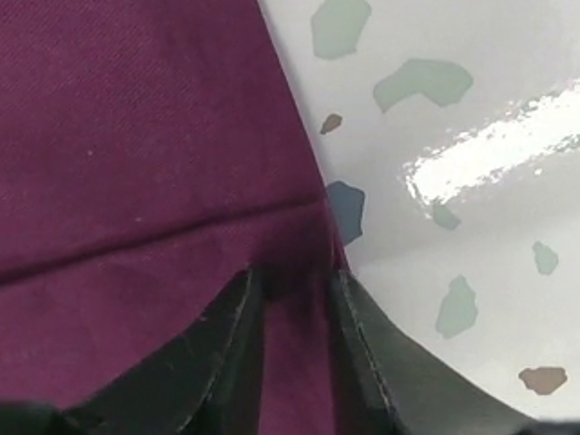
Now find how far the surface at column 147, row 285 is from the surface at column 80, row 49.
5.2 cm
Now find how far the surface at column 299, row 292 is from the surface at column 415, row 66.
5.4 cm
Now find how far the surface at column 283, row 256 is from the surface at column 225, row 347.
5.4 cm
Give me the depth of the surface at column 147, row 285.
15.6 cm
